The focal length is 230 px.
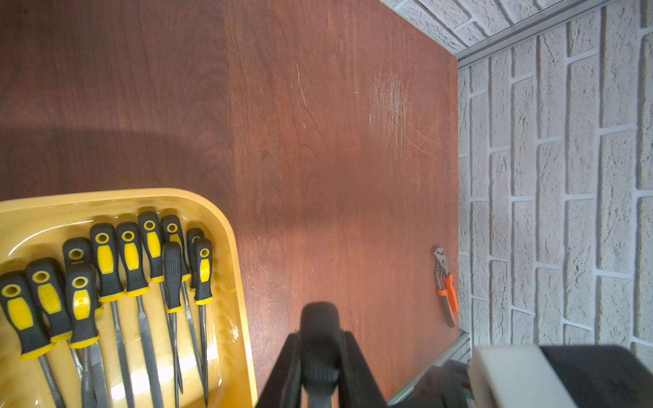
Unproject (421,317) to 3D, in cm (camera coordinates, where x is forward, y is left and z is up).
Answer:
(51.7, -22.6, -23.0)

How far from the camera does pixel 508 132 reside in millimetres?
571

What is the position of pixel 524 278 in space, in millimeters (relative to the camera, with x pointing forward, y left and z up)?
(562, -501, -161)

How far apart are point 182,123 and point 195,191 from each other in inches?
2.65

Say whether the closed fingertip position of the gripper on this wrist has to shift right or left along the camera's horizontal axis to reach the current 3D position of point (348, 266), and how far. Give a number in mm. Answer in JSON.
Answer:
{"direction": "right", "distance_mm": 44}

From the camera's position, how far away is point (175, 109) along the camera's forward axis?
0.234 m

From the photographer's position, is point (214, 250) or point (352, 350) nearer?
point (352, 350)

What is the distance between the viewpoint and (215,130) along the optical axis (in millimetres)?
255

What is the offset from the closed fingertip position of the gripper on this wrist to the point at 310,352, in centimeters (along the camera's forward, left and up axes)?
(-1.8, 0.4, 0.5)

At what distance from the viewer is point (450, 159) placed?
23.31 inches

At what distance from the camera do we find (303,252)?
0.326m

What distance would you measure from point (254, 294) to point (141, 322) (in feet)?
0.365

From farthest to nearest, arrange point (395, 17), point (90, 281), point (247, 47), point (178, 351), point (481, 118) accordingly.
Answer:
1. point (481, 118)
2. point (395, 17)
3. point (247, 47)
4. point (178, 351)
5. point (90, 281)

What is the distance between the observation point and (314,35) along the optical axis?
33.4 centimetres

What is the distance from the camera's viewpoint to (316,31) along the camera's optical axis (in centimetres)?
33.6

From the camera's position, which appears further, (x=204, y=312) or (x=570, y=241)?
(x=570, y=241)

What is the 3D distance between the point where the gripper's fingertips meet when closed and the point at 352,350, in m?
0.023

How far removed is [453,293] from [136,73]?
0.692 meters

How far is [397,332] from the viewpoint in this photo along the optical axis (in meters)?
0.462

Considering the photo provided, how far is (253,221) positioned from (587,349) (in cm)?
27.3

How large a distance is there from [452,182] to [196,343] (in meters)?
0.632

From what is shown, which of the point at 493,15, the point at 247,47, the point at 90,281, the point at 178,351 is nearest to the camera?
the point at 90,281

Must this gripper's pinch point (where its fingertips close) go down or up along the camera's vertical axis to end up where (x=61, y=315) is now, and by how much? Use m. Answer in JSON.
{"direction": "down", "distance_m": 0.027}

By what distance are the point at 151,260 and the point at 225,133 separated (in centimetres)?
14.3

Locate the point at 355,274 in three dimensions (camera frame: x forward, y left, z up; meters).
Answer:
(0.388, -0.056, -0.104)

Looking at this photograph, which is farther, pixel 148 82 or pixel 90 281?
pixel 148 82

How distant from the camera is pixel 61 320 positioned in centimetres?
17.7
